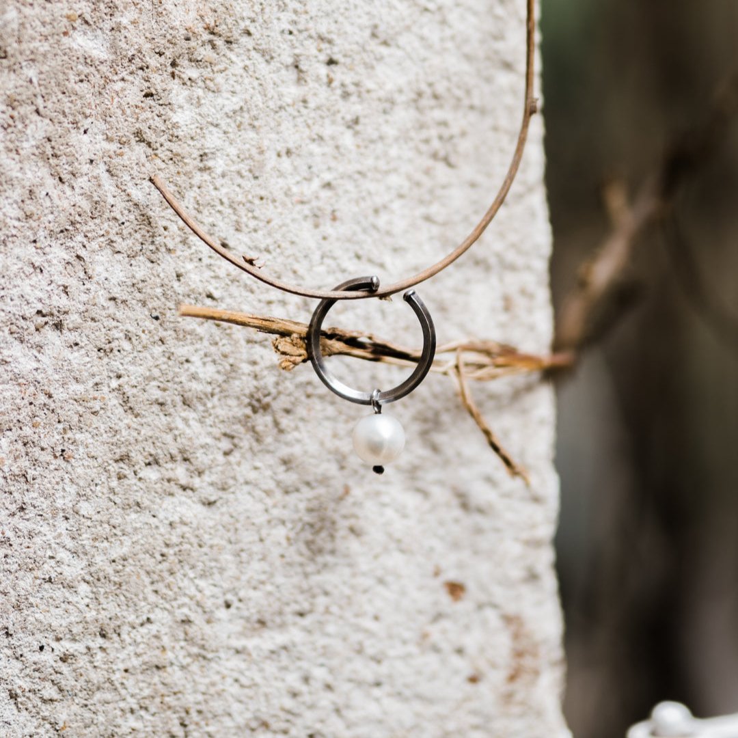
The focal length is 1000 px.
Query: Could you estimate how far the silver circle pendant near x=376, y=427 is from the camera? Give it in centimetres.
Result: 15.9 centimetres
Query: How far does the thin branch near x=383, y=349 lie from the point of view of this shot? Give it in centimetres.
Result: 16.8 centimetres
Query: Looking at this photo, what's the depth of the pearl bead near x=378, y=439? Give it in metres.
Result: 0.159 metres
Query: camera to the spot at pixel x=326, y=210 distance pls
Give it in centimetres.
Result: 17.5 centimetres
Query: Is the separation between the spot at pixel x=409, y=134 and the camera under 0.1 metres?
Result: no
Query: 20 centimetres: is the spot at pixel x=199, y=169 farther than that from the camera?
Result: no
